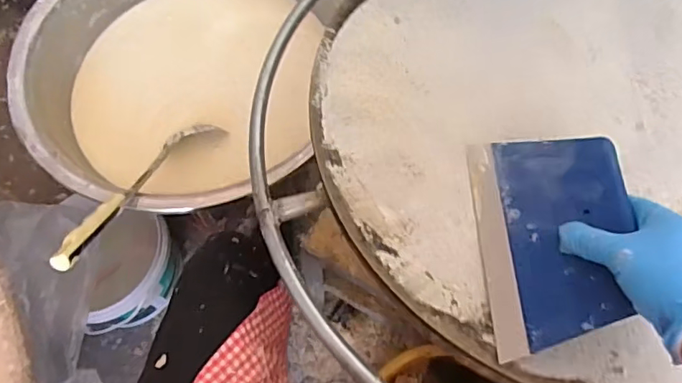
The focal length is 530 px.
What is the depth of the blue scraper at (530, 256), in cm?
44.6
